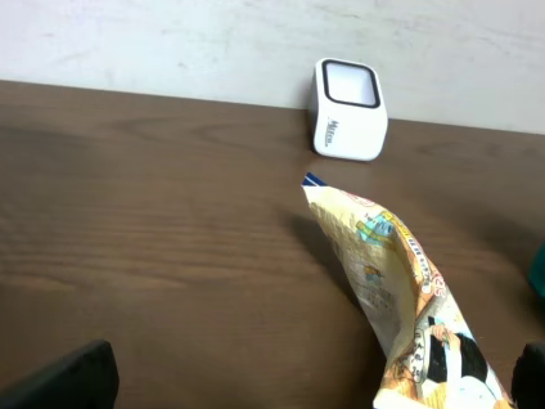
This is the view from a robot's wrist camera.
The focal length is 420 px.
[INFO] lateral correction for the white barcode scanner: Right by 4.2 cm
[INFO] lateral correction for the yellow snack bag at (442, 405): Right by 6.6 cm
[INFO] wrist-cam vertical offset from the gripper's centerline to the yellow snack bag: Down by 10.3 cm
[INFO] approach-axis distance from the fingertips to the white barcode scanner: 42.6 cm
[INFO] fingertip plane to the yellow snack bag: 7.4 cm
